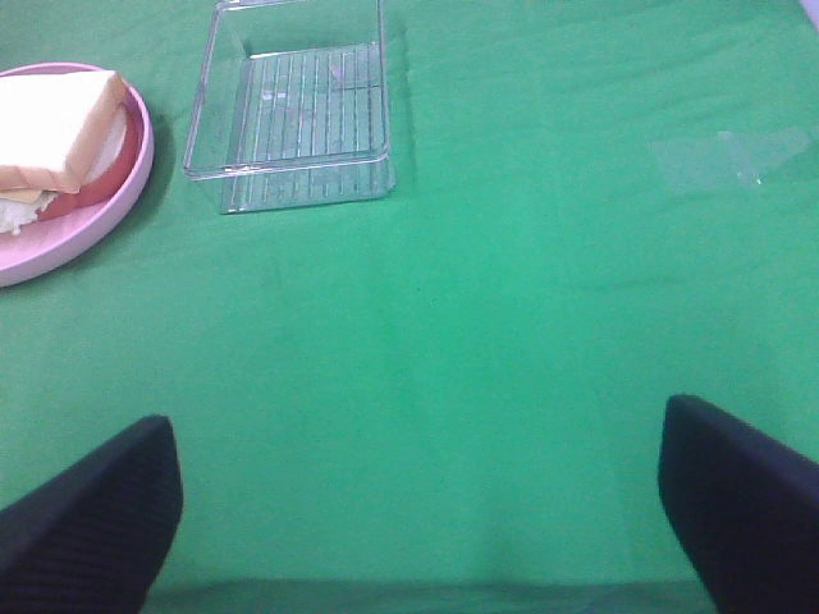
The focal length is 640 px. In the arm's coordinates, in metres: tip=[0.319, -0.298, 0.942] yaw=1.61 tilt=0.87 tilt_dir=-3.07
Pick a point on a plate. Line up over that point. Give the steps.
Plate: pixel (44, 246)
Spot straight below the gripper: (413, 564)
Error right in the image ≈ -0.243 m
Error up in the image ≈ 0.199 m
Image right, in the arm's axes = (cos(yaw), sin(yaw)) = (cos(1.61), sin(1.61)) = (-0.039, 0.999)
Image up, in the arm's axes = (-sin(yaw), cos(yaw)) = (-0.999, -0.039)
Move = error right · image right + error up · image up = -0.243 · (-0.039, 0.999) + 0.199 · (-0.999, -0.039) = (-0.189, -0.251) m
Target = tip + move = (0.319, -0.298) + (-0.189, -0.251) = (0.130, -0.549) m
Length of the move = √((-0.189)² + (-0.251)²) = 0.314 m
Lined up before moving (within 0.02 m)? 0.314 ≥ 0.02, so no
